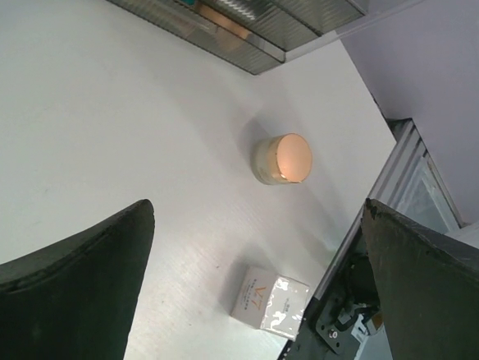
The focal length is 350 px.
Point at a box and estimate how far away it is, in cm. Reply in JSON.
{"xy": [272, 301], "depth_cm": 35.4}
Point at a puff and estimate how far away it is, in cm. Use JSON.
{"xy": [283, 159], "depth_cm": 38.4}
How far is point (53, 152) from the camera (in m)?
0.284
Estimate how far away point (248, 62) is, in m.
0.392
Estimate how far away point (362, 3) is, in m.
0.295
